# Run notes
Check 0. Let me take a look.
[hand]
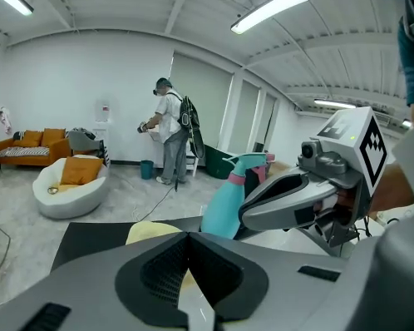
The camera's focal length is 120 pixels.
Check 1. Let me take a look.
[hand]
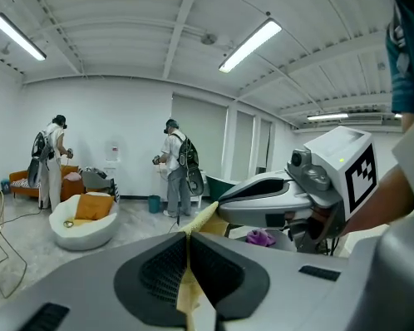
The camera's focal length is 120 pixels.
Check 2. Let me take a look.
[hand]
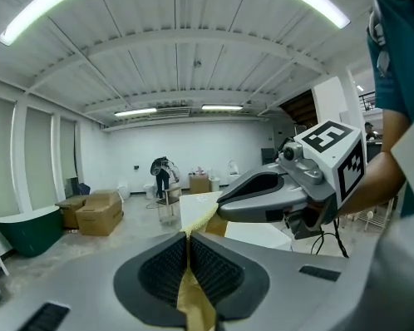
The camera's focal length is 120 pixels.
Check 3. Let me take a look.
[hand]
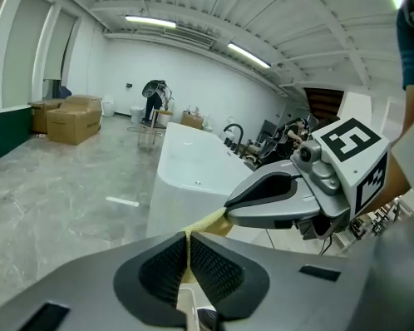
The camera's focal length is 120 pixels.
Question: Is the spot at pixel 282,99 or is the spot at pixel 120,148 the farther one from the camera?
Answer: spot at pixel 282,99

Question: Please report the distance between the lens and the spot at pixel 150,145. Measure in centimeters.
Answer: 217

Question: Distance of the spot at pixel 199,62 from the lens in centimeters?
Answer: 344

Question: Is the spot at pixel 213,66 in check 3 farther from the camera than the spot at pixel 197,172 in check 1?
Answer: Yes.

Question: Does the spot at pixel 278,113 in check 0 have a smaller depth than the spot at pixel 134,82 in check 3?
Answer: No.

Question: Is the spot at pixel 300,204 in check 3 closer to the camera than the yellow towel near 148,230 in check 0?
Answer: Yes.

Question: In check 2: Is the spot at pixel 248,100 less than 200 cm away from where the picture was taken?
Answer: No.

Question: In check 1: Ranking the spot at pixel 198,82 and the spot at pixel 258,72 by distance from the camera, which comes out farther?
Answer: spot at pixel 198,82

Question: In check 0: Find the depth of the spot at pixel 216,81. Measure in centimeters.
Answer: 281

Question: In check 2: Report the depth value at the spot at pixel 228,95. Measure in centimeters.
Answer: 326

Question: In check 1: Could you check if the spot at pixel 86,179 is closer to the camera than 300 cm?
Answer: Yes.

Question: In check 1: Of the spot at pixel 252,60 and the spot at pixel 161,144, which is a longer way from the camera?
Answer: spot at pixel 161,144

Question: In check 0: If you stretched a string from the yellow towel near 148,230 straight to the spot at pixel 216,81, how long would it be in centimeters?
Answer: 345

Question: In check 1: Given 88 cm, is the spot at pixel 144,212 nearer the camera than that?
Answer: No.

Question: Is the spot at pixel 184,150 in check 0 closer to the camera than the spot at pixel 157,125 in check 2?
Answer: Yes.

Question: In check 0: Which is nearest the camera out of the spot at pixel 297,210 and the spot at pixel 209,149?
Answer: spot at pixel 297,210

